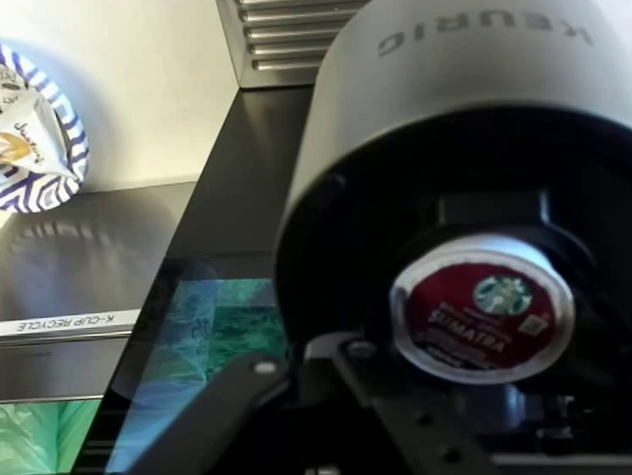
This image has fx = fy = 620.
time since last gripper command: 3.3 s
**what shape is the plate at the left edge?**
It looks round.

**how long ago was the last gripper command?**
The last gripper command was 3.3 s ago.

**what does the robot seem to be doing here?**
It seems to be loading or removing a coffee pod at a Keurig machine.

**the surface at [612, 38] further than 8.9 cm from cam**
Yes

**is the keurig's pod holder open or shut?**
It's open.

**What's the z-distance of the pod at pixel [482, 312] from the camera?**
It's 15.8 cm away.

